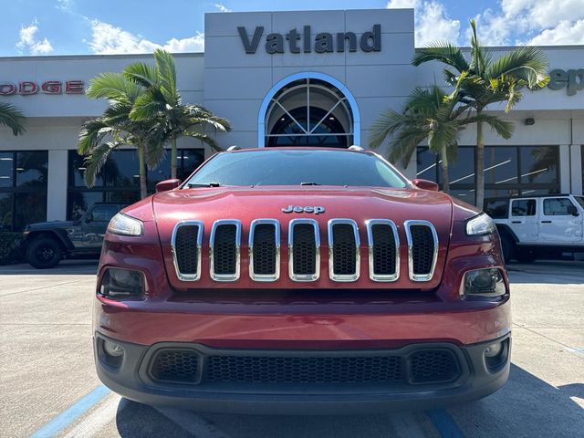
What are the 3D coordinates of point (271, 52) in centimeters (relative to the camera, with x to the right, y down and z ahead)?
(-61, -497, 1238)

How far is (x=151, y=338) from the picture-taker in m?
1.80

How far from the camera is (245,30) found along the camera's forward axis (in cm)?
1241

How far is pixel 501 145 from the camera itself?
14.5 metres

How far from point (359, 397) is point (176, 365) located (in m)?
0.82

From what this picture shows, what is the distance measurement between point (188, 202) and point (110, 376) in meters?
0.92

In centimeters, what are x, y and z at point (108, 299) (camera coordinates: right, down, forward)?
(-86, 38, 195)

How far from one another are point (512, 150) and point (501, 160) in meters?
0.53

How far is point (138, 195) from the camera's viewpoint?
14734 millimetres

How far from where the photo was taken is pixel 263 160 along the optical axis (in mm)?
3404

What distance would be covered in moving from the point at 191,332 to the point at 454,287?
1.19 meters

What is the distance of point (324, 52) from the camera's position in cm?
1234

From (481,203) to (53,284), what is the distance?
10.6m

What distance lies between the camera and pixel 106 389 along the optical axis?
2859mm

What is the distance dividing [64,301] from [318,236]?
18.1 ft

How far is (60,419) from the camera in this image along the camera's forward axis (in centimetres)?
242

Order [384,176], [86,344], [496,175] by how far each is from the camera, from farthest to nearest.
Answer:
[496,175] → [86,344] → [384,176]

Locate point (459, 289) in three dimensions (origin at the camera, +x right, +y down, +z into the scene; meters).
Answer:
(0.76, 0.32, 1.89)

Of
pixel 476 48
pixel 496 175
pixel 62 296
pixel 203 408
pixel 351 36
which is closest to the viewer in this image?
pixel 203 408

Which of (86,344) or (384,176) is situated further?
(86,344)

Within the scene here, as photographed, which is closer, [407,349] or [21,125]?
[407,349]

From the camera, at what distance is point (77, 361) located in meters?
3.40

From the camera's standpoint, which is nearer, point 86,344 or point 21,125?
point 86,344
